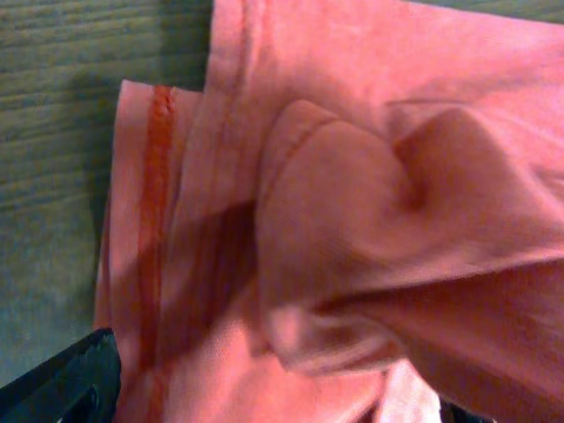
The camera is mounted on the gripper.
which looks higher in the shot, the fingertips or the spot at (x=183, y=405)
the fingertips
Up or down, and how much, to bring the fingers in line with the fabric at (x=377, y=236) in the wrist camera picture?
up 3.3 cm
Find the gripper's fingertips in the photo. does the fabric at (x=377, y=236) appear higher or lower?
higher
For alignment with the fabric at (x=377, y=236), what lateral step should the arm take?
right 2.2 cm
